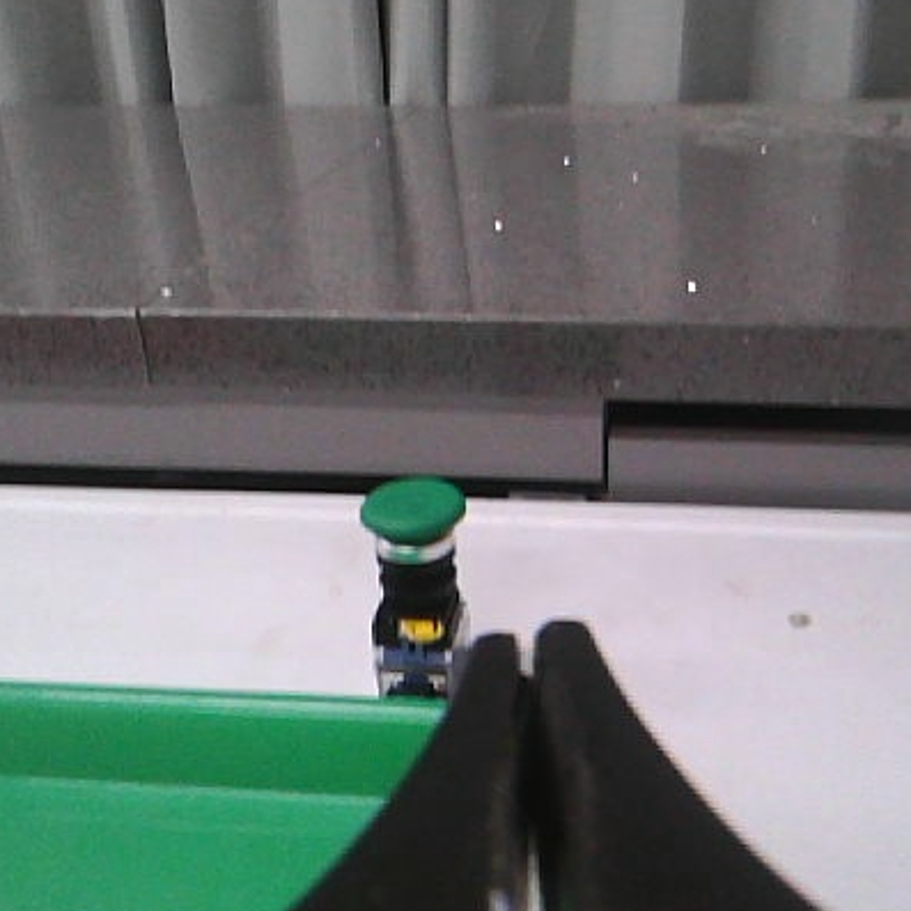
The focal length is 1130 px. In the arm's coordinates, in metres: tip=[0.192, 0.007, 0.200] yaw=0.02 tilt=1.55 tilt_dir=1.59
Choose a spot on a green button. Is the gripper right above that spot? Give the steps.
Green button: pixel (414, 510)
Spot straight below the gripper: below the image
Gap right in the image ≈ -0.045 m
Gap up in the image ≈ 0.261 m
Image right, in the arm's axes = (cos(yaw), sin(yaw)) = (cos(0.02), sin(0.02)) = (1.000, 0.020)
Image up, in the arm's axes = (-sin(yaw), cos(yaw)) = (-0.020, 1.000)
Move = gap right * image right + gap up * image up = -0.045 * (1.000, 0.020) + 0.261 * (-0.020, 1.000) = (-0.050, 0.260) m
Goal = tip + move = (0.192, 0.007) + (-0.050, 0.260) = (0.142, 0.267) m
Distance to move = sqrt((-0.050)^2 + 0.260^2) = 0.265 m
Lined up (within 0.02 m)? 0.265 >= 0.02, so no
